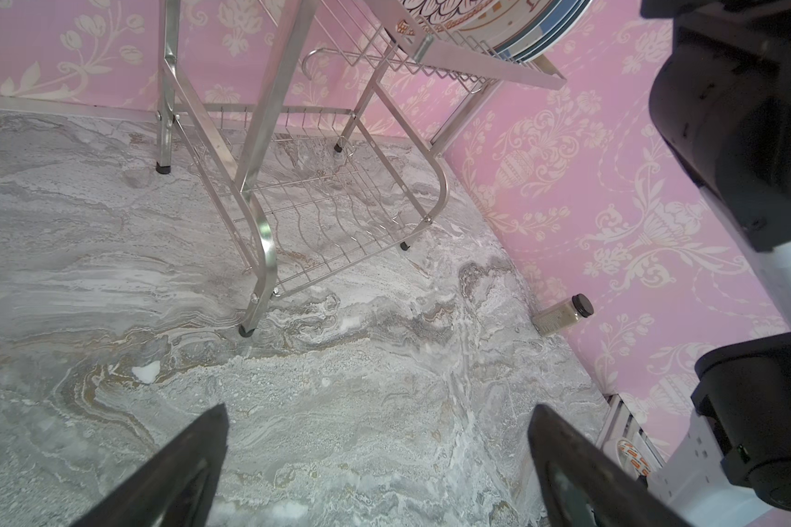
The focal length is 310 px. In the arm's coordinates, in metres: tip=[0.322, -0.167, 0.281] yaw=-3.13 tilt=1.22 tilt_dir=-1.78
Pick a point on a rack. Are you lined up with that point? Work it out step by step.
Rack: pixel (309, 208)
Where the gripper would land, going straight down: (216, 491)
Offset right in the picture ≈ 0.037 m
Offset up in the picture ≈ 0.346 m
Picture right, in the arm's axes = (cos(yaw), sin(yaw)) = (cos(-3.13), sin(-3.13)) = (-1.000, -0.012)
Picture up, in the arm's axes = (-sin(yaw), cos(yaw)) = (0.012, -1.000)
Move = offset right × picture right + offset up × picture up = 0.037 × (-1.000, -0.012) + 0.346 × (0.012, -1.000) = (-0.033, -0.346) m
Target = tip + move = (0.322, -0.167) + (-0.033, -0.346) = (0.289, -0.513) m
Distance to move = √((-0.033)² + (-0.346)²) = 0.348 m
Lined up (within 0.02 m)? 0.348 ≥ 0.02, so no
